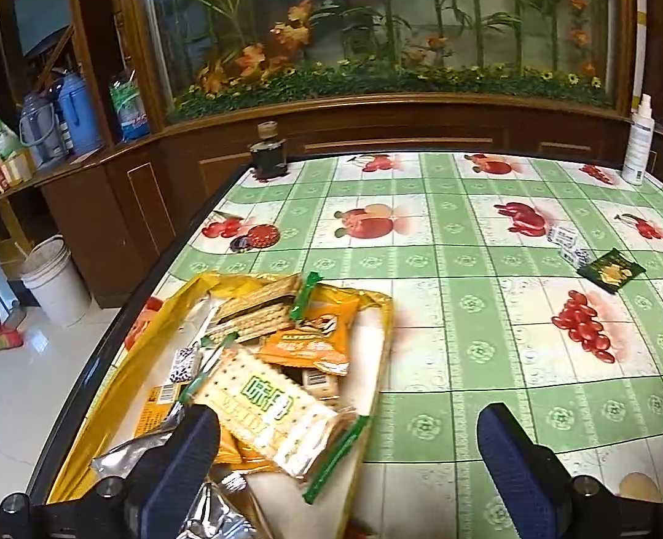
How far off is the spot at pixel 212,520 from whoever took this picture? Round it.

16 cm.

Compute the depth of the spot at pixel 200,171 in camera coordinates. Round it.

138 cm.

Could you estimate how much farther the spot at pixel 149,250 is from the camera than the spot at pixel 342,353? Round it.

123 cm.

What's the range from the camera to the spot at pixel 69,185? Round it.

125 cm.

how far is the spot at pixel 499,412 from the spot at pixel 81,385 in real life
Round it.

35 cm.

am i right that the spot at pixel 81,385 is further from camera than the spot at pixel 499,412
(yes/no)

Yes.

Tell me the distance between the spot at pixel 149,250 and the spot at pixel 212,520. Round it.

151 cm.

